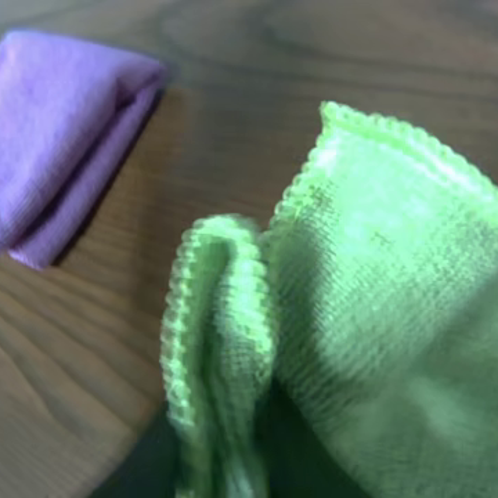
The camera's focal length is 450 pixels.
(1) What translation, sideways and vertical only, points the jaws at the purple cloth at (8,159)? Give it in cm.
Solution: left: 12.2, then up: 1.1
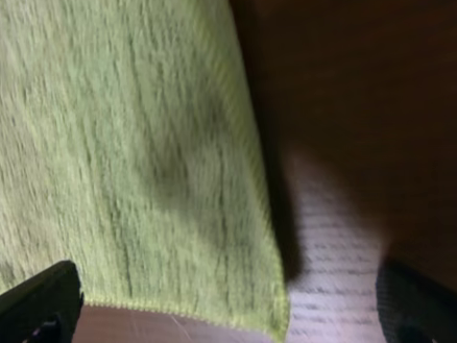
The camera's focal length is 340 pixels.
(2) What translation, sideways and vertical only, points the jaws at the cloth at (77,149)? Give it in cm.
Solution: left: 5.5, then up: 2.3
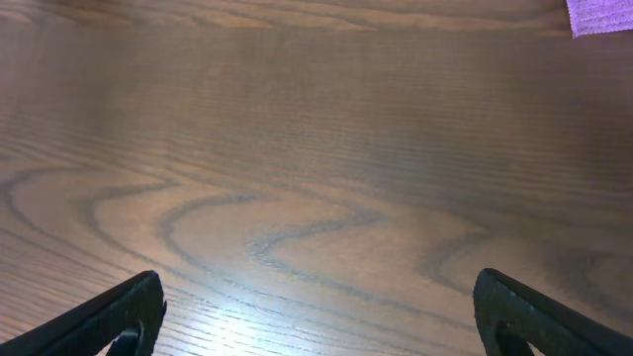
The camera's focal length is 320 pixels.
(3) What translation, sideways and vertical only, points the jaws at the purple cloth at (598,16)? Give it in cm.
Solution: right: 22.8, then up: 8.2
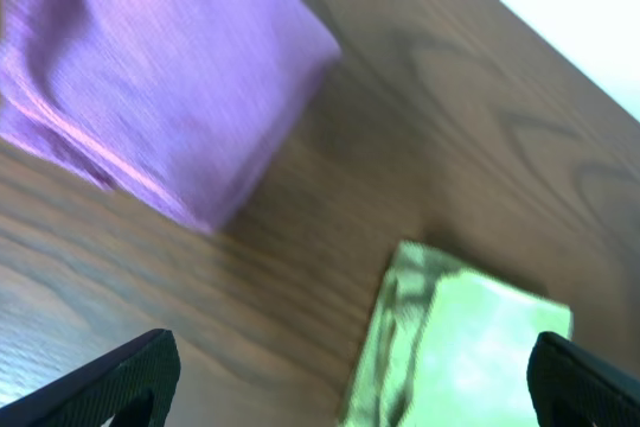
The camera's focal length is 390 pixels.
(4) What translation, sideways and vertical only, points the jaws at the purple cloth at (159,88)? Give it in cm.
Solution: left: 8.6, then up: 4.7
